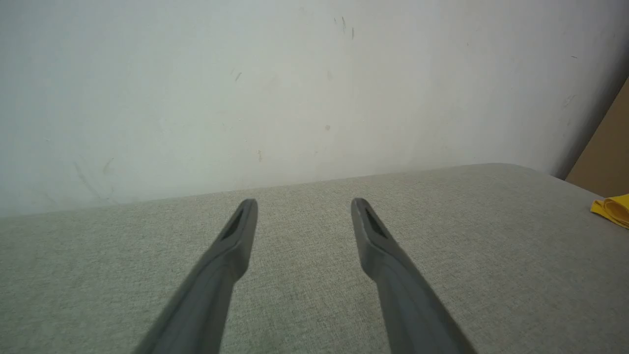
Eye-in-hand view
* **the grey fabric tabletop at (491,231) depth (from camera):** 24.6 centimeters
* **Euclidean distance the point at (267,89) to the scuffed white wall at (245,98):** 3.7 centimeters
* **the scuffed white wall at (245,98) or the point at (230,271) farther away:** The scuffed white wall at (245,98)
* **depth at the point at (201,30):** 31.5 centimeters
